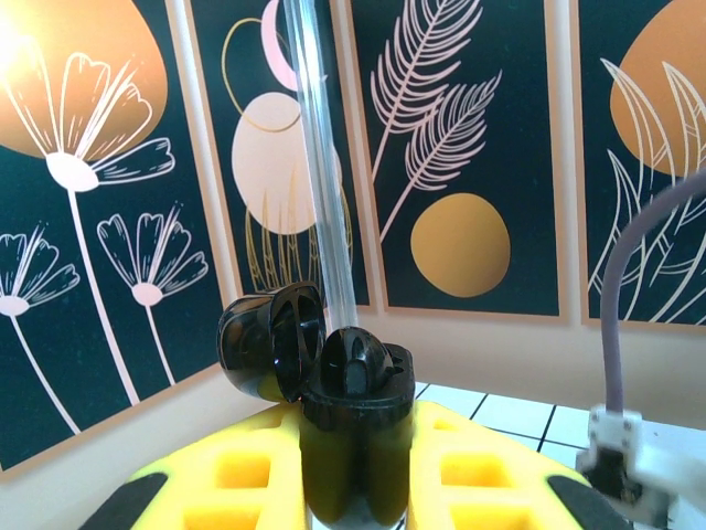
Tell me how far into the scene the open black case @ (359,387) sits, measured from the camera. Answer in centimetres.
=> 7.8 cm.
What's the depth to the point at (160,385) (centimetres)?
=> 59.0 cm.
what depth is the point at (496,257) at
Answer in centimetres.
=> 71.4 cm.
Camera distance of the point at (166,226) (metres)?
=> 0.599 m.
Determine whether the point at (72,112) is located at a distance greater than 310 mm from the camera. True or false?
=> True.
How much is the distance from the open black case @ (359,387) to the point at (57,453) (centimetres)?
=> 55.9 cm.
